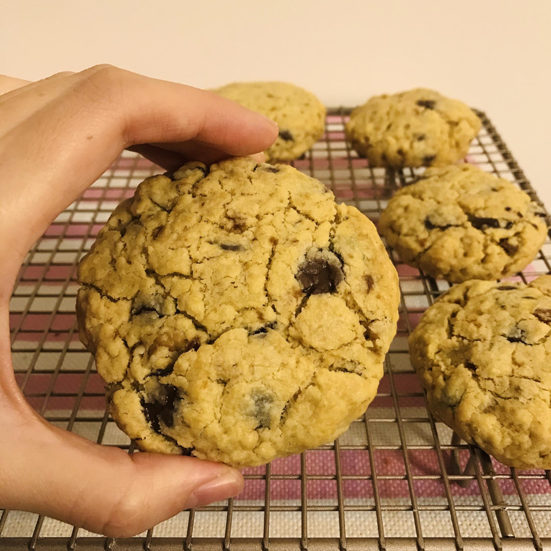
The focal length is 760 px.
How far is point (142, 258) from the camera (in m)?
0.206
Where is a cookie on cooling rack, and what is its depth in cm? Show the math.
Pixel: (238, 312)
Endpoints: (77, 303), (397, 319)
Apparent size = √((397 - 77)² + (319 - 303)²) = 320 px
Physical size ≈ 8.4 cm
Depth = focal length · physical size / apparent size = 760 · 8.4 / 320 = 19.9 cm
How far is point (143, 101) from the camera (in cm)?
19.3
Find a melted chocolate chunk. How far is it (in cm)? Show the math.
Pixel: (319, 276)
Endpoints: (296, 277), (342, 274)
Apparent size = √((342 - 296)² + (277 - 274)²) = 46 px
Physical size ≈ 1.2 cm
Depth = focal length · physical size / apparent size = 760 · 1.2 / 46 = 19.8 cm
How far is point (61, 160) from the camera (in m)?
0.176
